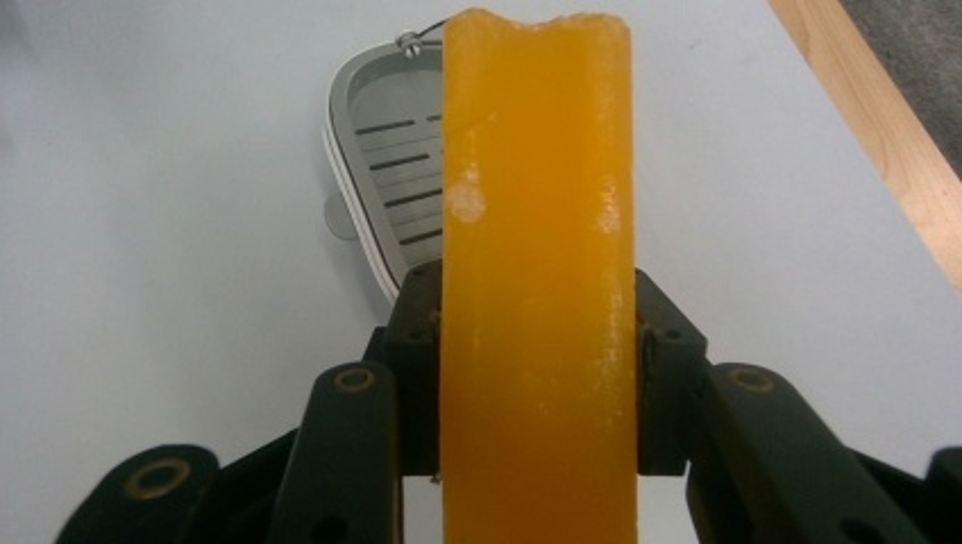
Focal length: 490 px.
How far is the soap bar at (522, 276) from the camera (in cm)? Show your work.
Actual size ≈ 2.9 cm
Opposite edges: (443, 276), (631, 276)
Size in pixels = 631 − 443 = 188 px
Distance from the camera = focal length × actual size ÷ size in pixels = 490 × 2.9 ÷ 188 = 7.6 cm
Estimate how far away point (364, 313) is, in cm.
22.1
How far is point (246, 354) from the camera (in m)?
0.215
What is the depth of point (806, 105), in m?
0.255
